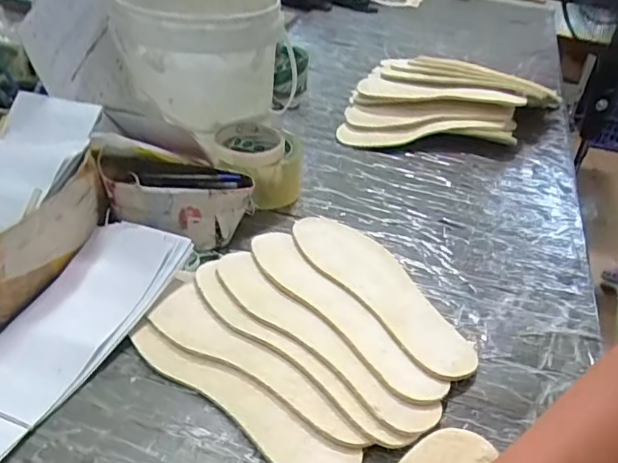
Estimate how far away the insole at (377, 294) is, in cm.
54.3
